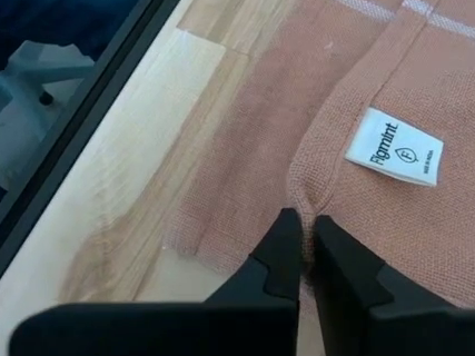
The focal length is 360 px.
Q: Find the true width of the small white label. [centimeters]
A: About 3.3 centimetres.
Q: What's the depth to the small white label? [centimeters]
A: About 13.7 centimetres.
